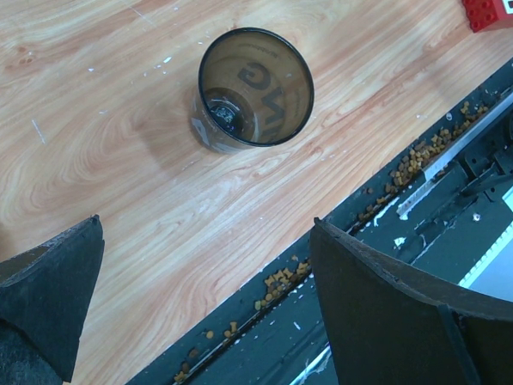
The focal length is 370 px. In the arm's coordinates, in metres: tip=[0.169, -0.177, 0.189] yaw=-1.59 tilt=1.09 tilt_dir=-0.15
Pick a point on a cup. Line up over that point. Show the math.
Cup: pixel (254, 97)
Going straight down, the gripper lands at: (154, 238)
Gap right in the image ≈ 0.085 m
Gap up in the image ≈ 0.130 m
Image right, in the arm's axes = (cos(yaw), sin(yaw)) = (cos(-1.59), sin(-1.59)) = (-0.019, -1.000)
Image up, in the arm's axes = (-sin(yaw), cos(yaw)) = (1.000, -0.019)
Move = gap right × image right + gap up × image up = 0.085 × (-0.019, -1.000) + 0.130 × (1.000, -0.019) = (0.128, -0.087) m
Target = tip + move = (0.169, -0.177) + (0.128, -0.087) = (0.297, -0.264) m
Length of the move = √(0.128² + (-0.087)²) = 0.155 m
Lined up before the move (within 0.02 m)? 0.155 ≥ 0.02, so no
